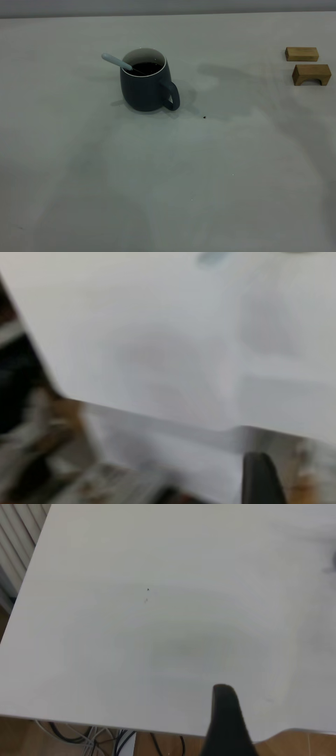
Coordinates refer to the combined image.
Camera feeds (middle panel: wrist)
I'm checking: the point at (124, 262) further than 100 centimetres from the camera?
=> Nope.
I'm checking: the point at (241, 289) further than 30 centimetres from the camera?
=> Yep.
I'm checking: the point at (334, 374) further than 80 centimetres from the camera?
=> Nope.
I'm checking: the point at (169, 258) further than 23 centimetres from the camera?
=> Yep.
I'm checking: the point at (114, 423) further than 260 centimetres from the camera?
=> Nope.
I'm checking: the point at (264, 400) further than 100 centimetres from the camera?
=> Nope.
